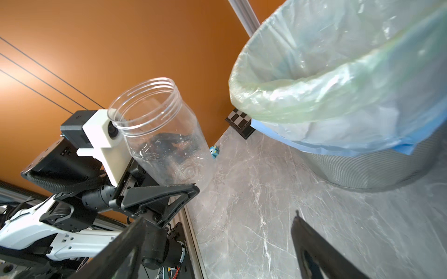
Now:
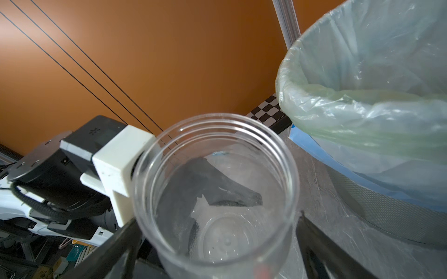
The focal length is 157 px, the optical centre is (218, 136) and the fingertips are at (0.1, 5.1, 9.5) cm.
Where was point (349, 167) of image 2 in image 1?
[288, 138]
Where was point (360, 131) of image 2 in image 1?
[275, 110]
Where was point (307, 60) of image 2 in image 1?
[256, 61]
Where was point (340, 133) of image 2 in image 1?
[266, 114]
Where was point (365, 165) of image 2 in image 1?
[296, 134]
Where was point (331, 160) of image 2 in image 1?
[277, 136]
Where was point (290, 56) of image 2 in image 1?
[239, 61]
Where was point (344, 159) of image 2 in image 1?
[283, 133]
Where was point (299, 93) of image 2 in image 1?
[238, 90]
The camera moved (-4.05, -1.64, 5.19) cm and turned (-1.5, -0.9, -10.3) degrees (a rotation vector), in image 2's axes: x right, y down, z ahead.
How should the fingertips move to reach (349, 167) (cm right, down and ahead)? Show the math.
Match in image 1: (288, 138)
Lens distortion: small
Without the rotation = (288, 138) rotated by (1.5, 0.9, 10.3) degrees = (290, 147)
Parallax in x = 290 - 349 = -59 px
Pixels from centre = 290 - 218 = 72 px
Depth = (focal length · move right - pixels from centre · move ahead) / parallax = (157 · (-4.05) - 72 · 5.19) / (-59) = (-635.85 - 373.68) / (-59) = -1009.53 / (-59) = 17.1 cm
Right of the camera ≈ 14.3 cm
Down from the camera ≈ 3.2 cm
From the fingertips = (right, down, depth) - fingertips = (14.3, 3.2, 17.1) - (0.1, 5.1, 9.5) = (14.2, -1.9, 7.6) cm
If I closed now, would that point be between the fingertips? no
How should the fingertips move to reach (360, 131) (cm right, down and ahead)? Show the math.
Match in image 1: (275, 110)
Lens distortion: small
Without the rotation = (275, 110) rotated by (1.5, 0.9, 10.3) degrees = (282, 117)
Parallax in x = 282 - 360 = -78 px
Pixels from centre = 282 - 218 = 64 px
Depth = (focal length · move right - pixels from centre · move ahead) / parallax = (157 · (-4.05) - 64 · 5.19) / (-78) = (-635.85 - 332.16) / (-78) = -968.01 / (-78) = 12.4 cm
Right of the camera = (x - centre x) · depth / focal length = (360 - 218) · 12.4 / 157 = 11.2 cm
Down from the camera = (y - centre y) · depth / focal length = (131 - 136) · 12.4 / 157 = -0.4 cm
From the fingertips = (right, down, depth) - fingertips = (11.2, -0.4, 12.4) - (0.1, 5.1, 9.5) = (11.1, -5.5, 2.9) cm
If I closed now, would that point be between the fingertips? no
